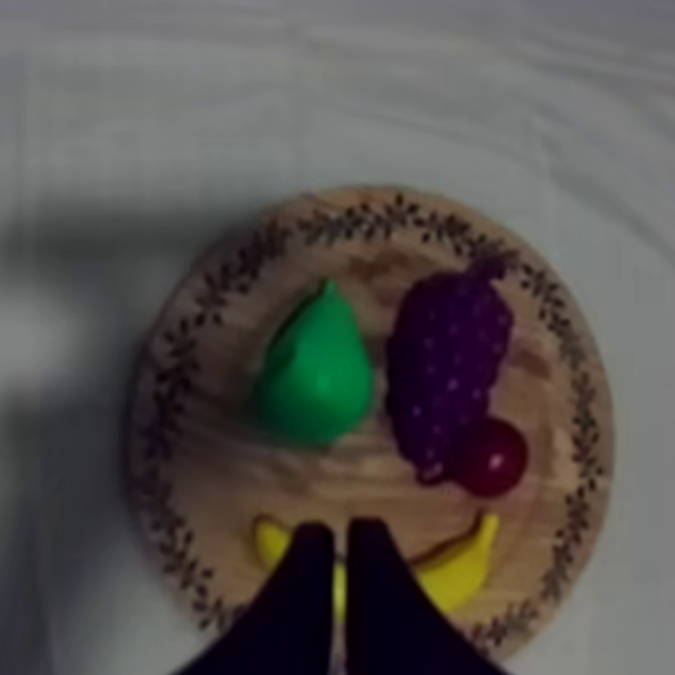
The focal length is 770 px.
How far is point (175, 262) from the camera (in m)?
0.418
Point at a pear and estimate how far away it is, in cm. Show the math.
Pixel: (313, 379)
Edges: (265, 428), (360, 333)
Apparent span = sqrt((360 - 265)^2 + (428 - 333)^2) = 134 px
Actual span: about 7.1 cm
Distance from the camera = focal length * actual span / apparent span = 770 * 7.1 / 134 = 40.8 cm
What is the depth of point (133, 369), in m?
0.407
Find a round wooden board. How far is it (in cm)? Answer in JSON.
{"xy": [373, 236], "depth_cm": 45.4}
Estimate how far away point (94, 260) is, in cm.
40.3
